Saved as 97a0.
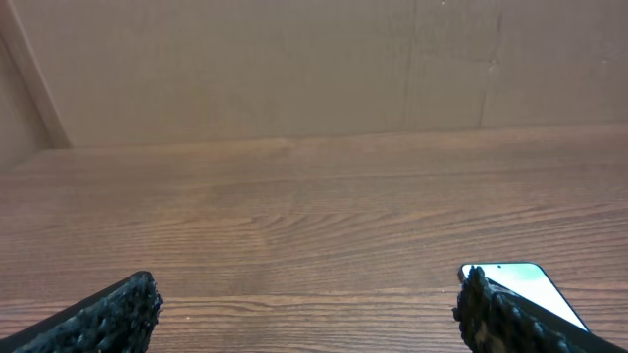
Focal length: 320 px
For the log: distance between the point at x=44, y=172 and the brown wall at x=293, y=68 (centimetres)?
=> 49.1
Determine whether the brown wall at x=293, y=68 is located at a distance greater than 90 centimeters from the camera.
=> no
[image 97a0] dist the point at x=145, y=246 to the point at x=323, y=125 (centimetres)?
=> 37.6
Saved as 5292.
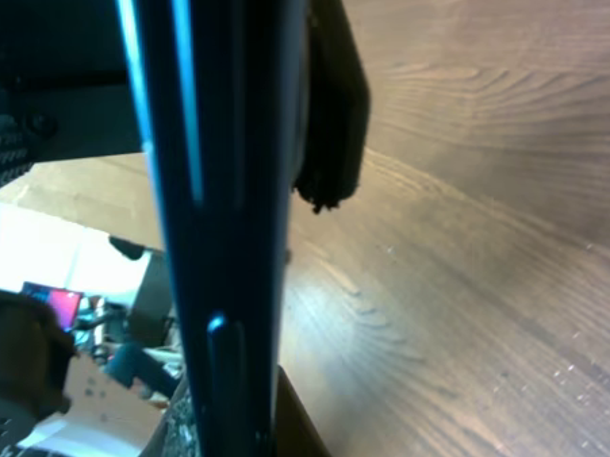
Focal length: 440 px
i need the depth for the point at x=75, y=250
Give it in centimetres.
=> 370.2
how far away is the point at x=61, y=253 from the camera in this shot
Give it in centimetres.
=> 364.6
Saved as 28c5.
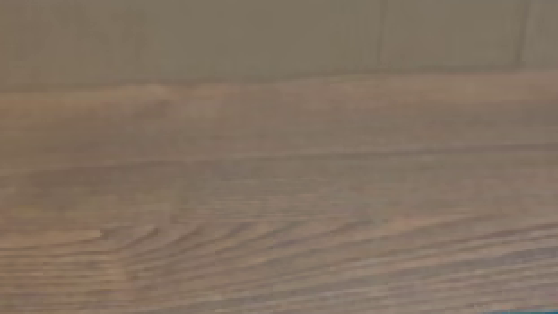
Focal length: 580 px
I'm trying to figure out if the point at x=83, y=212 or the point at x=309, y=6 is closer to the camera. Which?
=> point at x=83, y=212
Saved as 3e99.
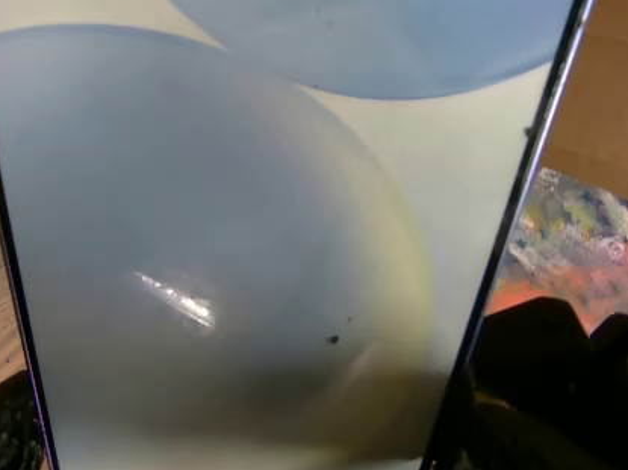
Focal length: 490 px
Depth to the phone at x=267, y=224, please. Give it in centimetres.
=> 6.8
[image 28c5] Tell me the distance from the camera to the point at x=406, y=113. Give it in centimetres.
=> 55.0
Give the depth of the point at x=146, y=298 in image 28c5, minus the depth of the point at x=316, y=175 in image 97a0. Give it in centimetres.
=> -15.4
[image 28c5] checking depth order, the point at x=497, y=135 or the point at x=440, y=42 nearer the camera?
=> point at x=497, y=135
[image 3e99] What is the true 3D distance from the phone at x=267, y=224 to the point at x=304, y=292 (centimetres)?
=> 1.3
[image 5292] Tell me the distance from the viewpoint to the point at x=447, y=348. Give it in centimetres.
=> 43.1
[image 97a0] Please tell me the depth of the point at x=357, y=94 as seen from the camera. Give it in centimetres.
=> 59.2
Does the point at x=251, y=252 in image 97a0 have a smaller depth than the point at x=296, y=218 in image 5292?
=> yes
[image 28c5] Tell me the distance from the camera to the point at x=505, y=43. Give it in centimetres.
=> 63.5
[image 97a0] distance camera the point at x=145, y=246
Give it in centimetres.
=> 37.6
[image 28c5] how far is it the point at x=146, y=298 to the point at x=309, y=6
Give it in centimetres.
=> 36.7
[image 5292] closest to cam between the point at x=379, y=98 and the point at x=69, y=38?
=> point at x=69, y=38
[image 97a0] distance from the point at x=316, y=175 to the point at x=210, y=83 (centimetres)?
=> 27.6
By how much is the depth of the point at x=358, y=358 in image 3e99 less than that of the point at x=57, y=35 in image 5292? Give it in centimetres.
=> 2.0
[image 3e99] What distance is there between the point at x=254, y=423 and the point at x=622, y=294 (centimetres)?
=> 104.1
